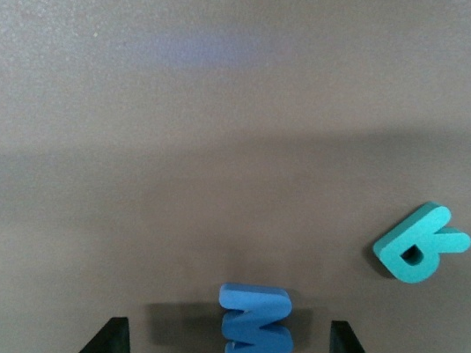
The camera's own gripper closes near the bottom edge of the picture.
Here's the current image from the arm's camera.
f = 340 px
<question>How far the fingers are from the blue zigzag letter at [258, 341]? No need to be exact.</question>
<answer>2 centimeters</answer>
